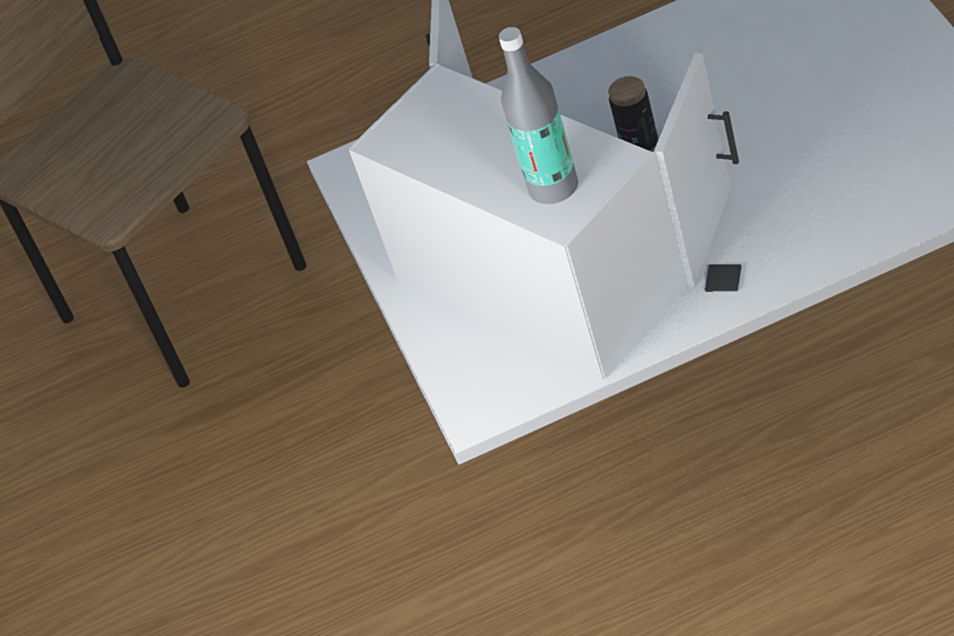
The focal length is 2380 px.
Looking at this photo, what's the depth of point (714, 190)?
12.3 ft
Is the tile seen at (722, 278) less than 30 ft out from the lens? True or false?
true
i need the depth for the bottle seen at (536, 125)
11.1 ft
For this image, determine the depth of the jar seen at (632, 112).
12.7 ft
